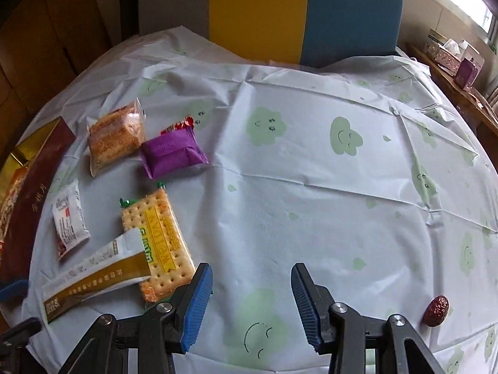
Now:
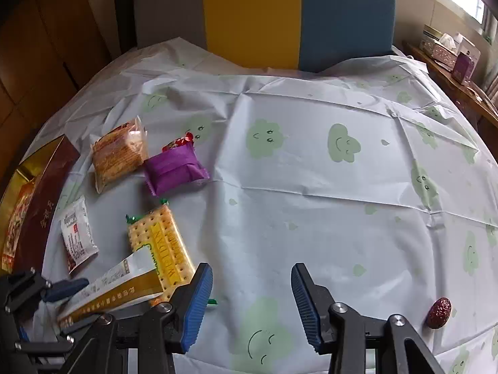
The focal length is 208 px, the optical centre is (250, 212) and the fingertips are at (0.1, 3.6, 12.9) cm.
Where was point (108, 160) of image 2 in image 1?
[104, 142]
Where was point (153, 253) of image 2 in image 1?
[147, 238]
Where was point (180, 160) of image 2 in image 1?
[179, 143]
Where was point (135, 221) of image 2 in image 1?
[129, 204]
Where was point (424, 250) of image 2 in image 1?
[422, 248]
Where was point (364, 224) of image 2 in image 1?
[364, 218]
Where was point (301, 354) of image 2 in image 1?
[300, 349]
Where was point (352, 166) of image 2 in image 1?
[354, 159]
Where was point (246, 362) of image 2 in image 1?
[242, 356]
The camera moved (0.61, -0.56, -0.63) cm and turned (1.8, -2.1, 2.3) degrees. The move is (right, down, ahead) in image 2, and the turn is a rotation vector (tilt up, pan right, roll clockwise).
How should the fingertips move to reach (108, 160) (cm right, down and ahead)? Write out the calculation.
Same point in image 1: (104, 142)
Lens distortion: too large to triangulate
Depth by eye ~ 20.2 cm
Right of the camera ~ -17.2 cm
Down from the camera ~ -6.3 cm
Offset = (right, down, depth) - fingertips = (-17.2, -6.3, 20.2) - (0.1, 3.6, 12.9) = (-17.3, -9.9, 7.3) cm
Would closing now pinch that exact spot? no
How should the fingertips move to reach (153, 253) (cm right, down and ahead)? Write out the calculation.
Same point in image 1: (147, 238)
Lens distortion: too large to triangulate
Depth by eye ~ 15.9 cm
Right of the camera ~ -8.2 cm
Down from the camera ~ 3.4 cm
Offset = (right, down, depth) - fingertips = (-8.2, 3.4, 15.9) - (0.1, 3.6, 12.9) = (-8.3, -0.2, 3.0) cm
Would closing now pinch that exact spot? no
